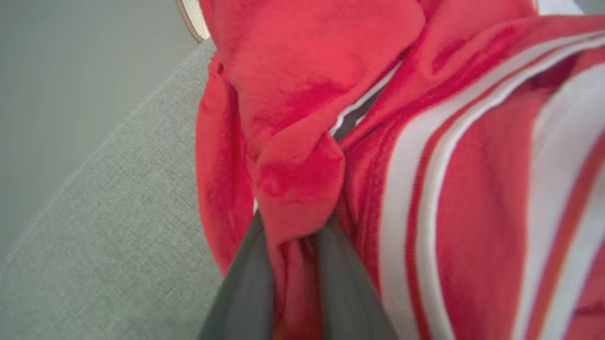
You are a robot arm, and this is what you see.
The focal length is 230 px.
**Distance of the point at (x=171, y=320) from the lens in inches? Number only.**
4.7

